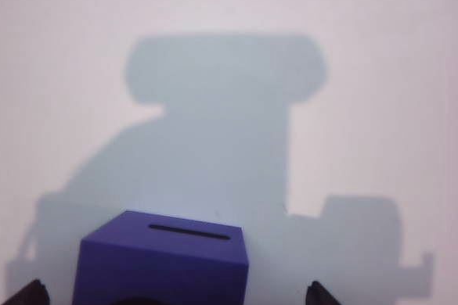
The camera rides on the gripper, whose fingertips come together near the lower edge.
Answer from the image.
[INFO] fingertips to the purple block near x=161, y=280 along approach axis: 0.7cm
